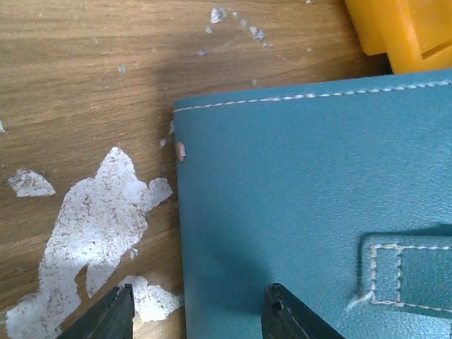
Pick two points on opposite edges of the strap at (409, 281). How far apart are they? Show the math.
Real size ~ 2.0 cm
Edge pixels: (408, 311), (411, 237)
Apparent size = sqrt((411 - 408)**2 + (311 - 237)**2) = 74 px
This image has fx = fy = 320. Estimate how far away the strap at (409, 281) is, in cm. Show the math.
Distance from the camera = focal length * real size / apparent size = 320 * 2.0 / 74 = 8.6 cm
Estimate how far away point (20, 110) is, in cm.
7.9
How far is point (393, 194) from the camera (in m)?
0.08
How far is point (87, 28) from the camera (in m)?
0.09
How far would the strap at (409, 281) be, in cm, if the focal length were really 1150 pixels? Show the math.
Distance from the camera = focal length * real size / apparent size = 1150 * 2.0 / 74 = 31.1 cm
